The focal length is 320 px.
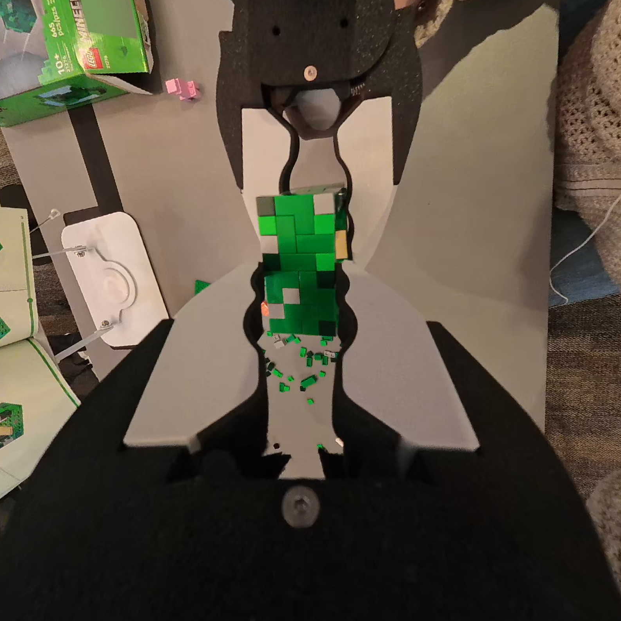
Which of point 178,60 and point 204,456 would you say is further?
point 178,60

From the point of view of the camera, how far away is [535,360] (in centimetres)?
40.9

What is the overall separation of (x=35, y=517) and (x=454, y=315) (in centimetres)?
42.7

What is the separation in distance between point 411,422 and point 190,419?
0.152 ft

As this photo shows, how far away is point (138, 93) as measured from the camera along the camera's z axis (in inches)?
15.08

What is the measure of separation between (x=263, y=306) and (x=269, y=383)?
0.167 m

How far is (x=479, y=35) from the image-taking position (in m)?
0.300

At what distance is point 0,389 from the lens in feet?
1.085

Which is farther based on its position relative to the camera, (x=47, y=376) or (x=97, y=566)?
(x=47, y=376)

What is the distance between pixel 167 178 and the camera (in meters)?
0.435

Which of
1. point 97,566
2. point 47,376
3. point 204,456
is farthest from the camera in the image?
point 47,376

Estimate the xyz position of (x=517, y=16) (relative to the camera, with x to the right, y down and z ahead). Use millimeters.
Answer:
(197, -281, 289)

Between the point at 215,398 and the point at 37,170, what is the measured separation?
2.118 feet

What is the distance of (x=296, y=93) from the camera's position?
0.503 feet

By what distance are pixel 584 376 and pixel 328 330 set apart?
1346 millimetres

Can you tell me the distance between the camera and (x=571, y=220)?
1.435 feet

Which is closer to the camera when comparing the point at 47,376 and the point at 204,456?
the point at 204,456

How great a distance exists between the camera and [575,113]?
0.315 meters

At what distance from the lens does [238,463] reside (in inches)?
21.70

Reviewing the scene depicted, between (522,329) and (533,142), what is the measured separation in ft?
0.693

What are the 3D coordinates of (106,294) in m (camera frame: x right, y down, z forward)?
(-0.353, -0.029, 0.529)

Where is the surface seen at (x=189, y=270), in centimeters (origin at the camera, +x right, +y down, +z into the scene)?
(-19.1, -6.5, 48.4)

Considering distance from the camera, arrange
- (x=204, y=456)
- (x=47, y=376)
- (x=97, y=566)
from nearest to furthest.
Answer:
(x=97, y=566) → (x=204, y=456) → (x=47, y=376)
